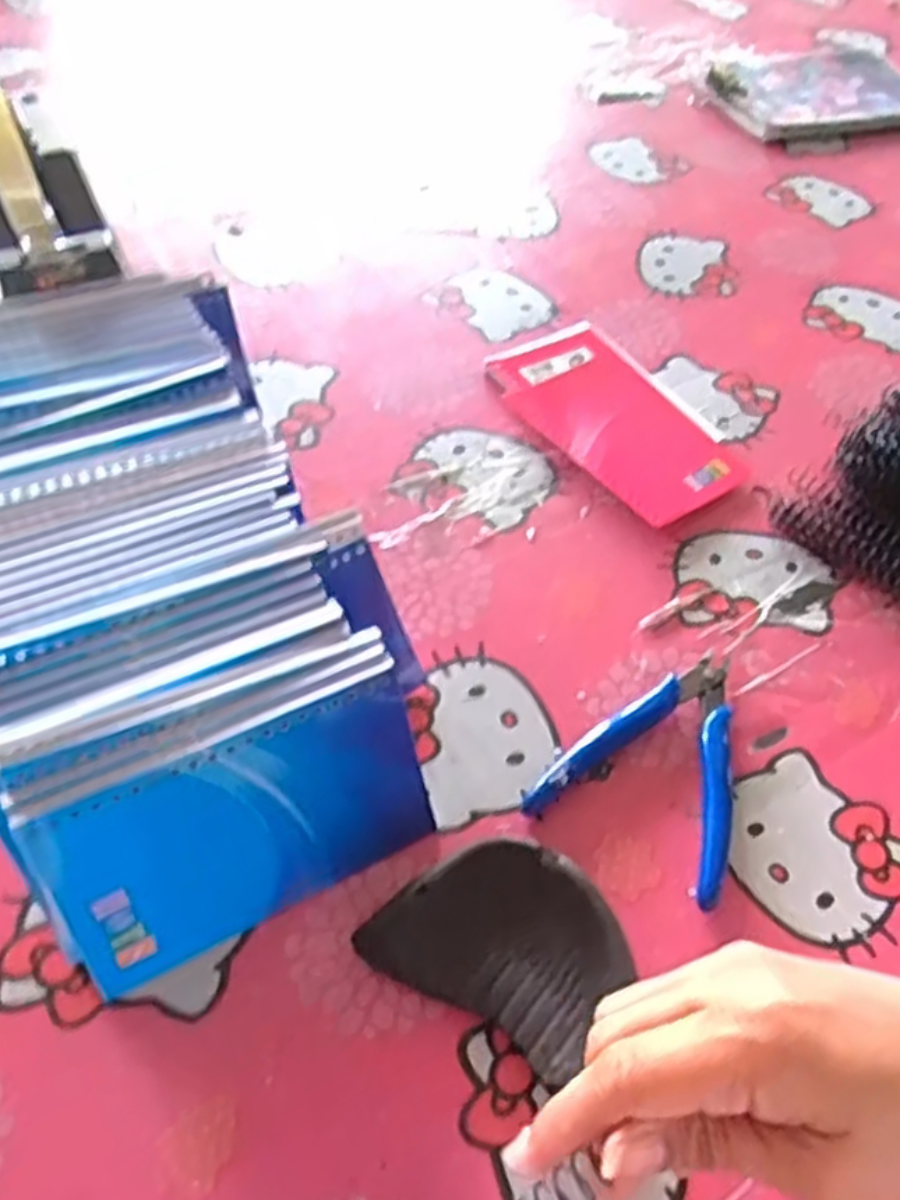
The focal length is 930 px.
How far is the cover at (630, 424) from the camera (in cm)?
55.0
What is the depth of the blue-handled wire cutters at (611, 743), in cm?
40.5
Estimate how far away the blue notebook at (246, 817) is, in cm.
33.6
